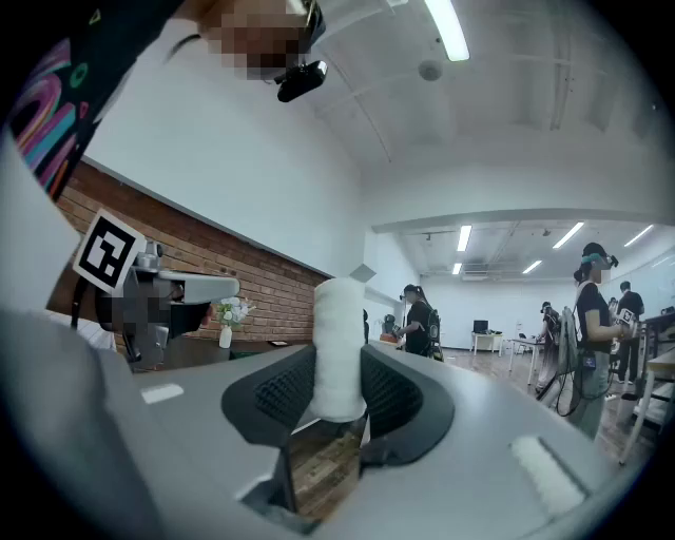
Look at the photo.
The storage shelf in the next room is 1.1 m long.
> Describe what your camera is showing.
A gripper holds a white cylindrical roll in a bright room with a brick wall, where several people wearing head-mounted gear and backpacks stand in the background.
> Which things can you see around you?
I can see a white roll, black gripper fingers, a square black-and-white marker, flowers in a vase, a brick wall, tables and several people.
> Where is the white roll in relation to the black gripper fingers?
Between the gripper fingers
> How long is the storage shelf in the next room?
The storage shelf in the next room is 1.1 m long.
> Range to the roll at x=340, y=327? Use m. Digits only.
0.10
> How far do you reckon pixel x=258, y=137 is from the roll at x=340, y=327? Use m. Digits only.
1.40
